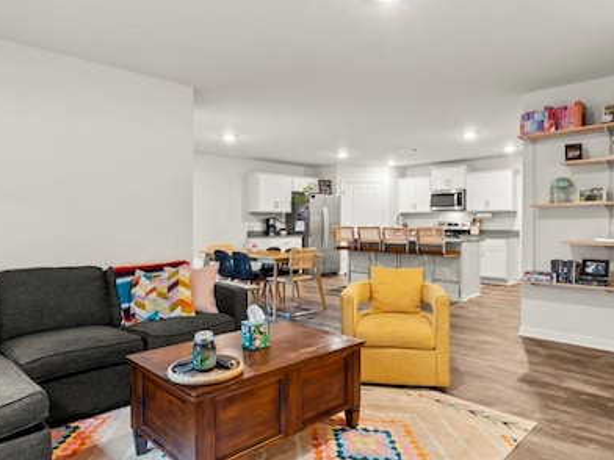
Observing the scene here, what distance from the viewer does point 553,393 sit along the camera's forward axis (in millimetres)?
3046

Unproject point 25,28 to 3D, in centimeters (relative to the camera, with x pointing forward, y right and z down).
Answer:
(300, -189, -136)

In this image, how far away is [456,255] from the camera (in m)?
6.30

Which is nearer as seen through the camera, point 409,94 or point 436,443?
point 436,443

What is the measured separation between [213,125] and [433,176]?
199 inches

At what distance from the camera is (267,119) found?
18.3 feet

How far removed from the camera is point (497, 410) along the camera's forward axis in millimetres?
2788

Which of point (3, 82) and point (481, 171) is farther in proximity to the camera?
point (481, 171)

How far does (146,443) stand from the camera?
7.72 ft

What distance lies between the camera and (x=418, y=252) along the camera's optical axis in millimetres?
6530

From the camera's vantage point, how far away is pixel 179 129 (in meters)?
4.18

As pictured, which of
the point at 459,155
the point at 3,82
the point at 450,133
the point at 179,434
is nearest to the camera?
the point at 179,434

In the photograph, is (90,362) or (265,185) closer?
(90,362)

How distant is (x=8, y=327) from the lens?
9.40 ft

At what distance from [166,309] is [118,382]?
0.64 meters

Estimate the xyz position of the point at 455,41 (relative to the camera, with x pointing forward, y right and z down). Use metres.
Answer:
(3.15, 1.07, -1.36)

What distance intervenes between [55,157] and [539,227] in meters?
4.45

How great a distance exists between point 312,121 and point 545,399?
4.04m

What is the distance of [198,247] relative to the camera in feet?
26.3

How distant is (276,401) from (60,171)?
256cm

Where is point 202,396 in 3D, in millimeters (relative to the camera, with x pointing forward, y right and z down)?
(1841, -432, 696)

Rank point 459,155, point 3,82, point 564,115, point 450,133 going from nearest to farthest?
point 3,82, point 564,115, point 450,133, point 459,155

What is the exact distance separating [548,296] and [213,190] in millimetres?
5797
